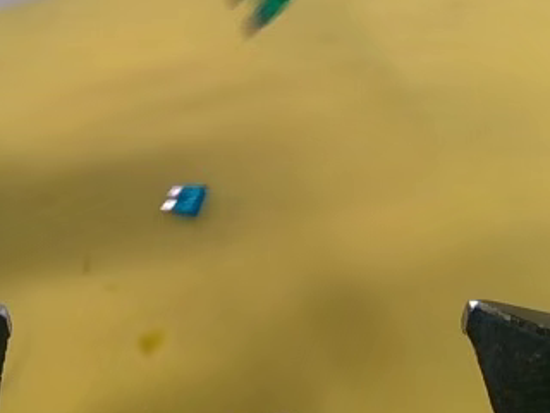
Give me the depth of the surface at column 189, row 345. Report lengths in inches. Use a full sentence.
Relative to the camera, the surface at column 189, row 345 sits at a depth of 10.8 in.
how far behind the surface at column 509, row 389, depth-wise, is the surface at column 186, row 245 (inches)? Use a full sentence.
The surface at column 186, row 245 is more remote from the camera than the surface at column 509, row 389 by 8.5 in.
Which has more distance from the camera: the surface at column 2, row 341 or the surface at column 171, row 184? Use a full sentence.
Between the surface at column 171, row 184 and the surface at column 2, row 341, the one lying at greater depth is the surface at column 171, row 184.
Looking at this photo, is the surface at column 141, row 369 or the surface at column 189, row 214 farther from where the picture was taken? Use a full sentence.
When the surface at column 141, row 369 and the surface at column 189, row 214 are compared by camera distance, the farther is the surface at column 189, row 214.
